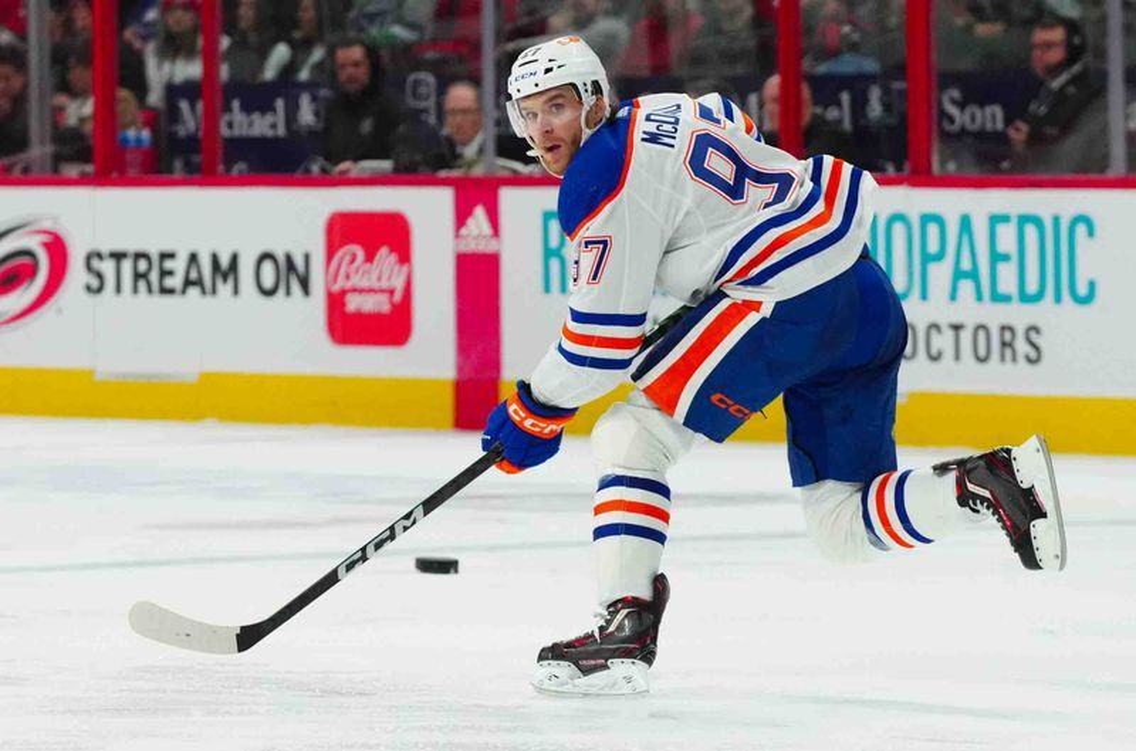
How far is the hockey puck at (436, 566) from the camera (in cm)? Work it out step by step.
Edge pixels: (414, 564), (459, 566)
Physical span ≈ 9.6 cm
Apparent span = √((459 - 414)² + (566 - 564)²) = 45 px
Focal length ≈ 5060 px
Distance from the camera = focal length × physical span / apparent span = 5060 × 9.6 / 45 = 1079.5 cm
